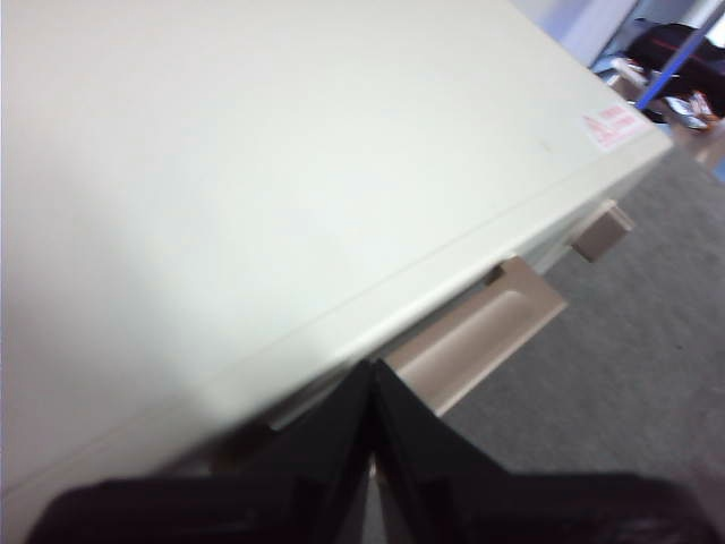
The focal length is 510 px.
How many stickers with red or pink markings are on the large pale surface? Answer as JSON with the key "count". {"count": 1}
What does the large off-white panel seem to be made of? Painted metal, by the look of it
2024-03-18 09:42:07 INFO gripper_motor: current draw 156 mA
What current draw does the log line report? 156 mA
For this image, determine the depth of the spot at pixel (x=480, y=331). 0.167 m
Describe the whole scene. A large off-white panel fills the upper left of the view, tilted across the picture, with brownish-beige parts along its lower edge. Dark gripper fingers reach in from the bottom, over a grey floor. Some blurry dark and colourful items are in the top right corner.
